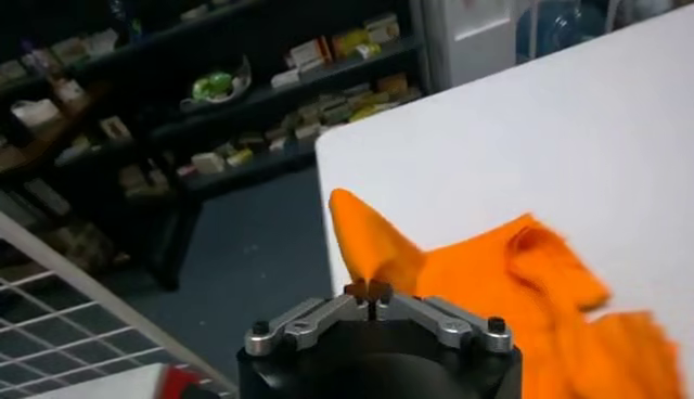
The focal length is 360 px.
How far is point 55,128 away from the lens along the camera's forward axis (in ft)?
3.940

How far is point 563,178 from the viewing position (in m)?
0.397

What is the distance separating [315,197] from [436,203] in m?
1.376

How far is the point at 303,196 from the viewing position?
1804 millimetres

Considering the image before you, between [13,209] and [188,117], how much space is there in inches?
47.92

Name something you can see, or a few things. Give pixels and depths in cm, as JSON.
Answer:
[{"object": "T-shirt", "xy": [521, 294], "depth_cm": 32.0}]

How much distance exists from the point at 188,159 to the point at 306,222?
33.51 inches

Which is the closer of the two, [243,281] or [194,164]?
[243,281]

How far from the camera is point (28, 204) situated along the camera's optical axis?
198.7 centimetres

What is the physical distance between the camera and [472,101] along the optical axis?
55.2 cm

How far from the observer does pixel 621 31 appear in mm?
561

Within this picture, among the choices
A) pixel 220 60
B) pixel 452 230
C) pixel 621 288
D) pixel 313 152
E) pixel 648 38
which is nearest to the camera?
pixel 621 288

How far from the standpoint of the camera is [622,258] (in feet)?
1.038

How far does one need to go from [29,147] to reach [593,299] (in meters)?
1.514

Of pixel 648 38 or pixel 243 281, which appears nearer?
pixel 648 38

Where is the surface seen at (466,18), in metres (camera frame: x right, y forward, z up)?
(0.483, 1.437, 0.753)

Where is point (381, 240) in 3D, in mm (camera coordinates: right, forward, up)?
(25, 267, -26)

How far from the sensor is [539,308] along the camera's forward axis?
0.306 meters
